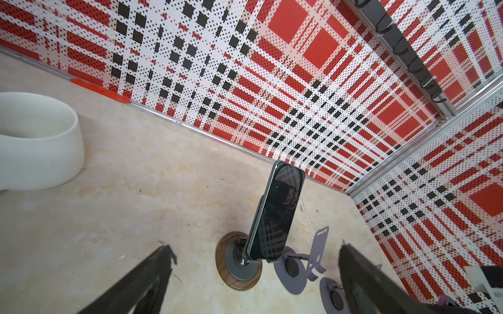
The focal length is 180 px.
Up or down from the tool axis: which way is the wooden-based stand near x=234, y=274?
Down
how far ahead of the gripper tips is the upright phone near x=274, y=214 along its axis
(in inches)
5.7 in
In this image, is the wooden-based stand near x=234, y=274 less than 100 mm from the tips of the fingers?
No
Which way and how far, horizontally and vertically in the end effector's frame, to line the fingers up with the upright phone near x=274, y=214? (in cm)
3.3 cm right and 11.5 cm down
